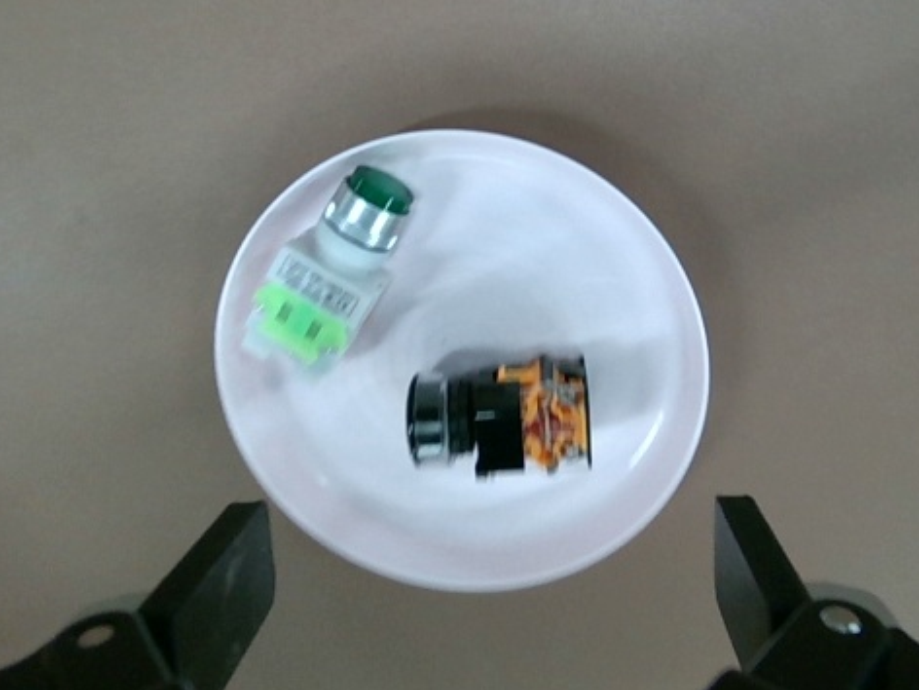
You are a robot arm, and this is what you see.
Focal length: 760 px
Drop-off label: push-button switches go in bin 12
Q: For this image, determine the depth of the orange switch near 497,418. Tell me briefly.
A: Estimated at 0.271 metres.
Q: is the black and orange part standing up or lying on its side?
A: It's lying on its side.
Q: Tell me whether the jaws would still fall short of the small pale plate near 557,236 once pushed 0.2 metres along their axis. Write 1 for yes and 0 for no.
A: 0
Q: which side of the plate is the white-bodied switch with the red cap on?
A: The cap on the white-bodied switch is dark green, not red, and it's on the left side of the plate.
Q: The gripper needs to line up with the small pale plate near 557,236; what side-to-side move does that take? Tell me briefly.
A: 0.018 metres right.
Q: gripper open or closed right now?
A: The gripper is open, with its two fingers spread wide apart.
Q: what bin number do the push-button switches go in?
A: They go in bin 12.
